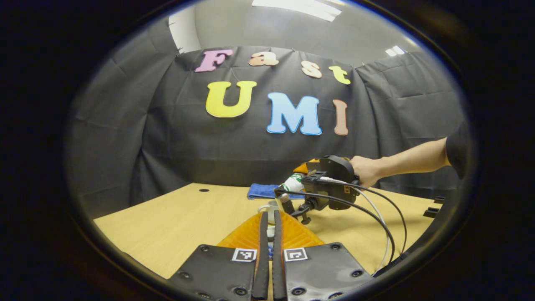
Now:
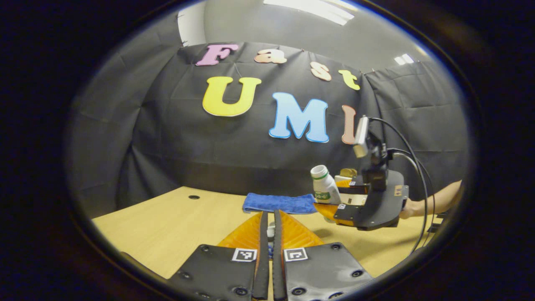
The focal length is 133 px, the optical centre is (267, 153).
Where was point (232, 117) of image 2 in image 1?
[233, 117]
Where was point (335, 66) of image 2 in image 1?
[326, 63]
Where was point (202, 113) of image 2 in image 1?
[206, 116]
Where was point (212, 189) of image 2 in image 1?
[218, 183]
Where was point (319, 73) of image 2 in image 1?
[309, 72]
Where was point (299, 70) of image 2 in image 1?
[290, 70]
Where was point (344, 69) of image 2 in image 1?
[334, 65]
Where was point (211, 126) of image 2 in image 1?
[215, 127]
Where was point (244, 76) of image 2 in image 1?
[241, 79]
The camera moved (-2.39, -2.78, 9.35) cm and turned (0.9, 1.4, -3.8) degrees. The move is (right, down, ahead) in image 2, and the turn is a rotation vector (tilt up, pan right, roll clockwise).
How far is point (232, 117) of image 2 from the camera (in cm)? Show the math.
In image 1: (233, 117)
Lens distortion: too large to triangulate
Depth ≈ 73.4 cm
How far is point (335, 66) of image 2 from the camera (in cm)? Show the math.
In image 1: (326, 63)
Lens distortion: too large to triangulate
Depth ≈ 87.9 cm
